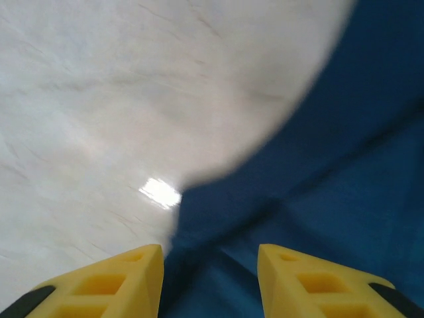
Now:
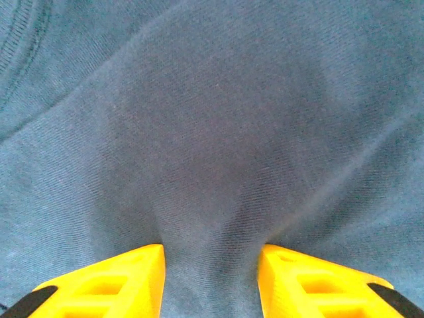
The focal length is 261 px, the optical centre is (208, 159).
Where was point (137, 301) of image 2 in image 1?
on the gripper
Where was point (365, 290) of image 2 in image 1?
on the gripper
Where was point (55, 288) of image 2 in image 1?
on the gripper
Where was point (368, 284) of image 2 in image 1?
on the gripper
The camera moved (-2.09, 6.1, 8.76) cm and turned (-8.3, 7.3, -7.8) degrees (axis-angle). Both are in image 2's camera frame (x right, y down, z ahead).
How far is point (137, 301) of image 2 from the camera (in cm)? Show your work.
Same point in image 1: it moves with the camera, so can't triangulate
Estimated depth ≈ 6.2 cm
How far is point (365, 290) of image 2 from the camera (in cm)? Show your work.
Same point in image 1: it moves with the camera, so can't triangulate
Estimated depth ≈ 6.0 cm
